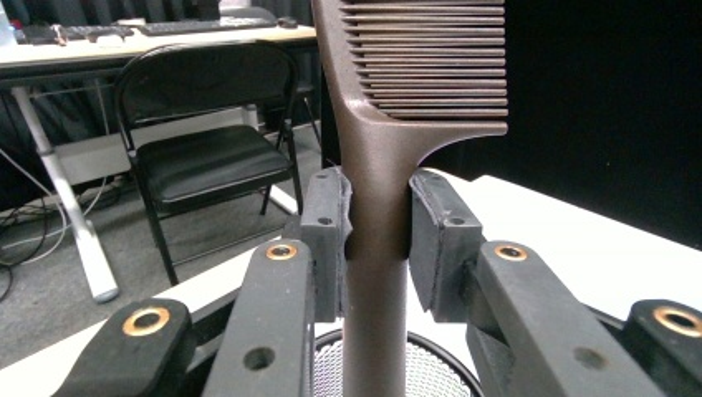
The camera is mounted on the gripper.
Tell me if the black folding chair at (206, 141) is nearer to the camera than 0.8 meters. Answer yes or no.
No.

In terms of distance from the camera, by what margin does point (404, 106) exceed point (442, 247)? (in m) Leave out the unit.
0.021

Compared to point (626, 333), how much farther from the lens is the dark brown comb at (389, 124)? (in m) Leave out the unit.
0.034

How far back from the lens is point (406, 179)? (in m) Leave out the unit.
0.100

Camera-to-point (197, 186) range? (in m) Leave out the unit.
0.932

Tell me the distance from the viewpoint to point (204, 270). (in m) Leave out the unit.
1.217

